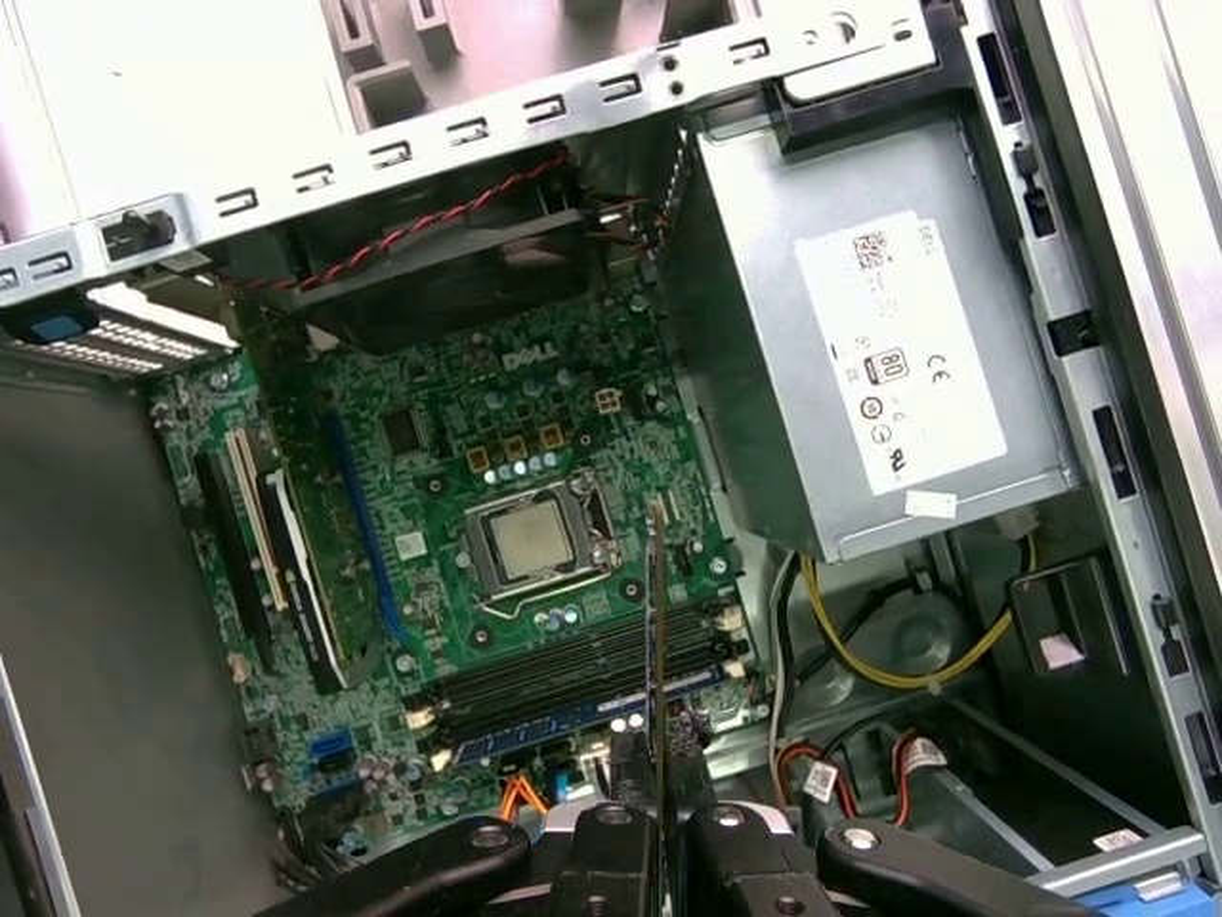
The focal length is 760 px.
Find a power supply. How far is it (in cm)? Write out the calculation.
Location: (860, 342)
Edges: (803, 154), (919, 536)
Span in pixels = √((919 - 803)² + (536 - 154)²) = 399 px
Actual span ≈ 11.8 cm
Distance = focal length × actual span / span in pixels = 760 × 11.8 / 399 = 22.5 cm
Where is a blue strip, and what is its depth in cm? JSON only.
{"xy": [571, 719], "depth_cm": 34.5}
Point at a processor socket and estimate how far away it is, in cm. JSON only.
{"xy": [526, 543], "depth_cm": 35.8}
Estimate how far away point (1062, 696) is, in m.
0.29
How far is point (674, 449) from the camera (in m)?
0.36
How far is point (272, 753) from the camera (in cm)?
35.2
